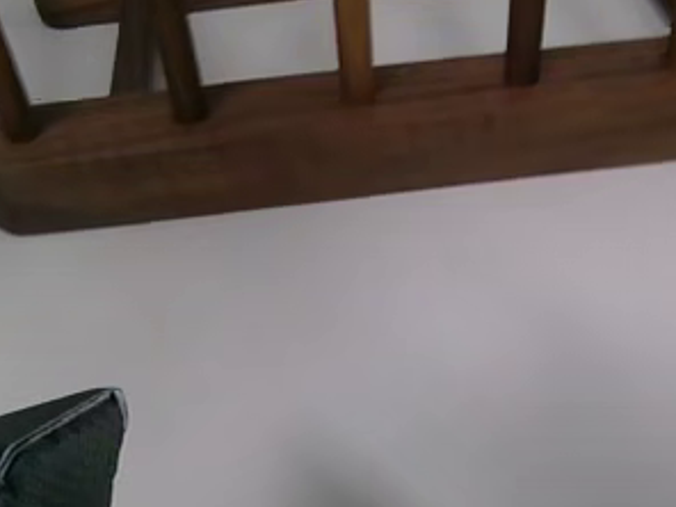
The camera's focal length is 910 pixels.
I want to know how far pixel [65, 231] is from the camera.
21.8 cm.
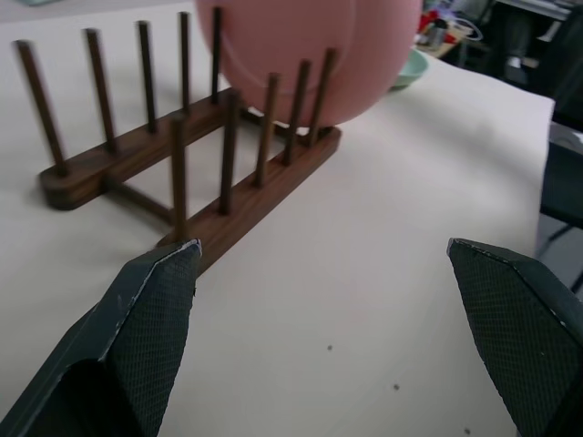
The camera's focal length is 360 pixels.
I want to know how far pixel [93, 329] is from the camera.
6.0 cm.
